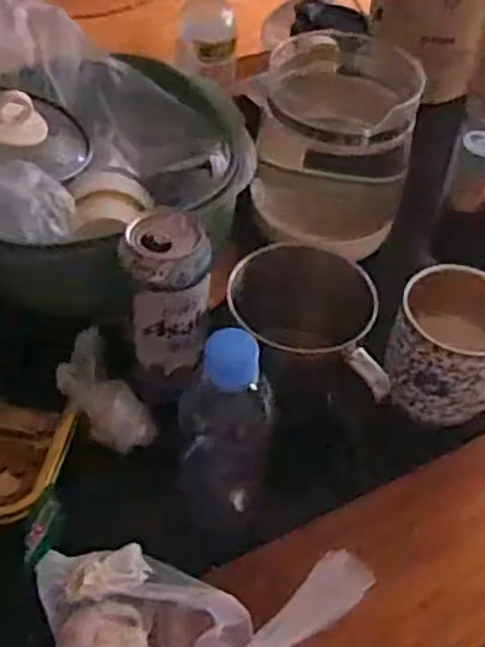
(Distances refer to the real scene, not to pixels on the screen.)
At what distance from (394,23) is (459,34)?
0.085 m

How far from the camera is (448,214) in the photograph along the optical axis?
0.814 metres

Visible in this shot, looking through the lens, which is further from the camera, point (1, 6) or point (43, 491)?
point (1, 6)

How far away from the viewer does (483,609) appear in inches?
20.66

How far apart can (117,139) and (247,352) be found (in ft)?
1.104

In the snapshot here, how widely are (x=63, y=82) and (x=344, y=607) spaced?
0.504m

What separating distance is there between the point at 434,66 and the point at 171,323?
575 mm

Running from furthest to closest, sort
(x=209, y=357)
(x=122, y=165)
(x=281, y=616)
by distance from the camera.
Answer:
(x=122, y=165)
(x=281, y=616)
(x=209, y=357)

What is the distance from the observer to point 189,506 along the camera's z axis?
0.563 meters

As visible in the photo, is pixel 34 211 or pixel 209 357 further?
pixel 34 211

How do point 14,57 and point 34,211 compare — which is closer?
point 34,211

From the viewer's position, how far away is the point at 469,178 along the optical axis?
0.769 metres

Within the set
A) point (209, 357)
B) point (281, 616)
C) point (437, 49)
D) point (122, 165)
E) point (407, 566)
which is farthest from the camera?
point (437, 49)

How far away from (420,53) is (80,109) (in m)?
0.446

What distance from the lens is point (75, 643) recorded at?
0.454 meters

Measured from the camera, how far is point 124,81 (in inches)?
25.86

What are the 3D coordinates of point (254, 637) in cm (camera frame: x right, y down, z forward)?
(0.8, 20.0, 48.5)

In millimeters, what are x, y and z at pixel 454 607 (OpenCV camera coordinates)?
(146, 195, 524)

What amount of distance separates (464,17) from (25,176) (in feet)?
1.953

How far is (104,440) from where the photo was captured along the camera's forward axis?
562mm

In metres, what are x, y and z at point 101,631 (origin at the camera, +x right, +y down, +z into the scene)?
(-0.086, 0.188, 0.464)

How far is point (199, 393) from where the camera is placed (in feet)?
1.498

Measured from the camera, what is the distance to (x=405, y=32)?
2.887 ft
